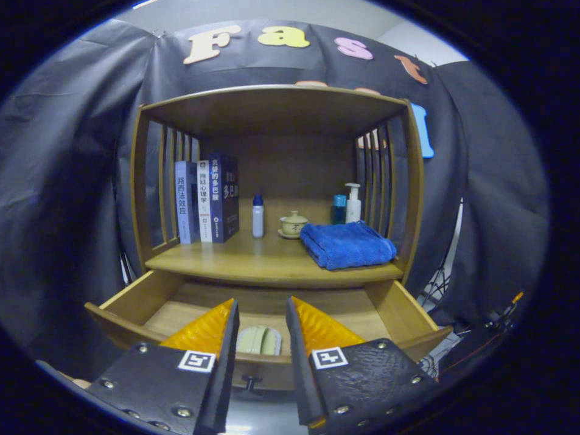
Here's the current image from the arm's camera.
What is the distance between the camera and the saucer seen at 288,236? I need it in centimetres.
56.7 cm.

Can you tell me whether the blue cap seen at 258,200 or the folded blue towel seen at 348,244 is closer to the camera?
The folded blue towel.

The countertop seen at 246,260 — depth? I need it in centimetres.
40.2 cm.

Identify whichever of the blue container seen at 339,209 and the surface at 274,320 lies farther from the camera.
The blue container seen at 339,209.

the depth at the surface at 199,125? I need it in centimetres.
46.1 cm.

